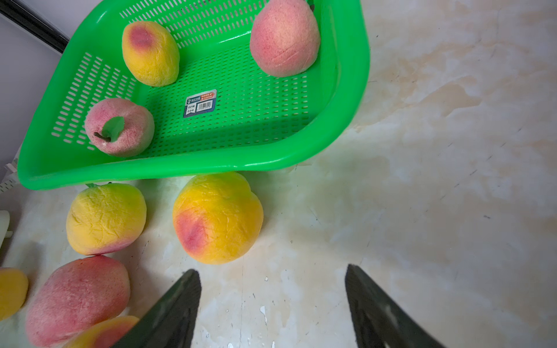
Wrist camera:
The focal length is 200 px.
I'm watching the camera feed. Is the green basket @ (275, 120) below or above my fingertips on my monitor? above
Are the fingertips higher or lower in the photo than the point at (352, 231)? lower
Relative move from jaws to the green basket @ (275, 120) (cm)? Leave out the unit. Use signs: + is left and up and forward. [-0.2, 3.1, 17.4]
